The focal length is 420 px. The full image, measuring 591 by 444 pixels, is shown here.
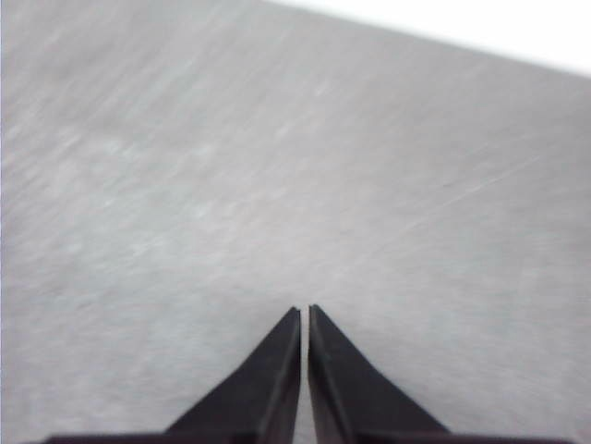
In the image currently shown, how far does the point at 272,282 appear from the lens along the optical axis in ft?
1.13

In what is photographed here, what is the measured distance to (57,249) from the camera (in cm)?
34.5

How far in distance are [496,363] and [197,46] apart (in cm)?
50.1

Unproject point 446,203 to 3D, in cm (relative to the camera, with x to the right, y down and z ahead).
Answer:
(14.2, -1.8, 41.7)

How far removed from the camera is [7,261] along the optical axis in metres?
0.33

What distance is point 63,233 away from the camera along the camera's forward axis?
1.166ft

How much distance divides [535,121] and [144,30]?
51.9 cm

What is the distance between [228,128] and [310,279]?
206mm

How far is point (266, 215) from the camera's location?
38.8 centimetres

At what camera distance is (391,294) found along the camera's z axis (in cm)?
34.6

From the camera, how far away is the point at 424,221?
399 mm

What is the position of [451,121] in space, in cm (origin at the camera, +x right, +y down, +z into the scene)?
(17.6, -11.8, 50.1)

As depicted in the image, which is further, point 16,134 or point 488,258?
point 16,134

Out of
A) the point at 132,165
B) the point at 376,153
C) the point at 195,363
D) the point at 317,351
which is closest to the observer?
the point at 317,351

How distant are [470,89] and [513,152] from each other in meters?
0.12

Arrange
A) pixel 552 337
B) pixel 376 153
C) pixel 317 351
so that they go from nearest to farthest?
1. pixel 317 351
2. pixel 552 337
3. pixel 376 153

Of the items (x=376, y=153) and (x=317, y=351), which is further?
(x=376, y=153)

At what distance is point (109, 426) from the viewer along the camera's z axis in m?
0.27

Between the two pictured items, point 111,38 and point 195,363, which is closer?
point 195,363

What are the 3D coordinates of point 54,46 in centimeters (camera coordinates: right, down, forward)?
(-31.1, -21.7, 52.3)

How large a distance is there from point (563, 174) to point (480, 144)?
9.2 cm

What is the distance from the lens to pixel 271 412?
72 millimetres

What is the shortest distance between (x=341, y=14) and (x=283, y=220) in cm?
41.0
